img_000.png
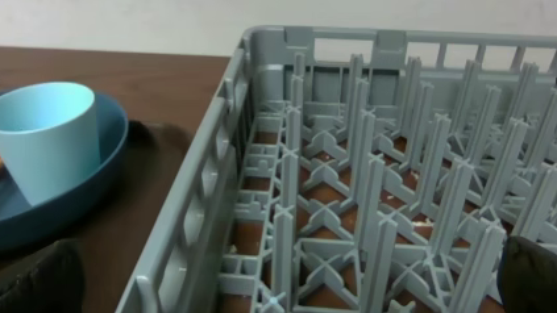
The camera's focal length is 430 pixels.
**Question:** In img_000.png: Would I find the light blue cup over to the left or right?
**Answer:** Left

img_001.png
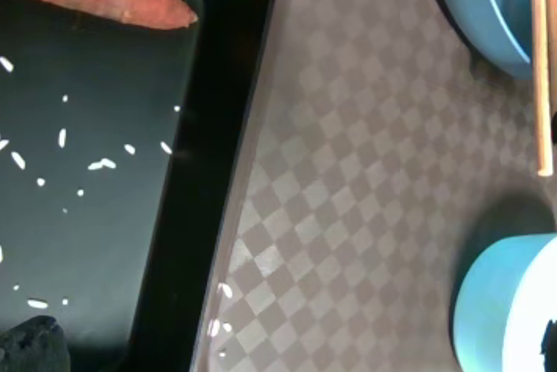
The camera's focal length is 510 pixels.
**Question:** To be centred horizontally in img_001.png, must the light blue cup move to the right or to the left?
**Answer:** Left

